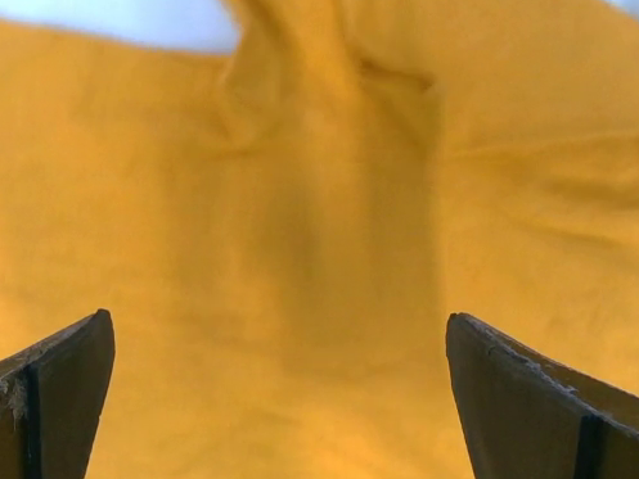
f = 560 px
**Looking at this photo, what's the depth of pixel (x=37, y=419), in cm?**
10.0 cm

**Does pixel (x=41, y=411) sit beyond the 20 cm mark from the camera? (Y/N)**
N

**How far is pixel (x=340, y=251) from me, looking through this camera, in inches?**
7.6 in

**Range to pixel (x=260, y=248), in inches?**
7.7 in

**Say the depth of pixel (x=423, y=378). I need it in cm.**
19.6 cm

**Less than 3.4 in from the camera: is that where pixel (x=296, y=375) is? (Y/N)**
N

